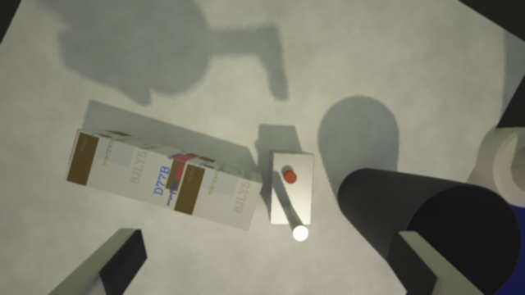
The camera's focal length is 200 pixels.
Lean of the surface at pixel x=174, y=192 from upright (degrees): 90
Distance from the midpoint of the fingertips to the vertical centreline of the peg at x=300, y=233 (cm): 3
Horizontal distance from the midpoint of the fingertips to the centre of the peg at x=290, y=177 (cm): 3
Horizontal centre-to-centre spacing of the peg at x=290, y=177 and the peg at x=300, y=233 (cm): 3
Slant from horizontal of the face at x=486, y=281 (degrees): 89
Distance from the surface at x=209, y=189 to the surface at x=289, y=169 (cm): 7
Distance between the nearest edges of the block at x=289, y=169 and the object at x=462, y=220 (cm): 4
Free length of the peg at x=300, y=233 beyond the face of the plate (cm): 5
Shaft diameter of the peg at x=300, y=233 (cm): 1
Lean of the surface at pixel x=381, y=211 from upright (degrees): 3
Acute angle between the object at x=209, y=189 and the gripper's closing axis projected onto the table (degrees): 17
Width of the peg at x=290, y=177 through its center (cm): 1
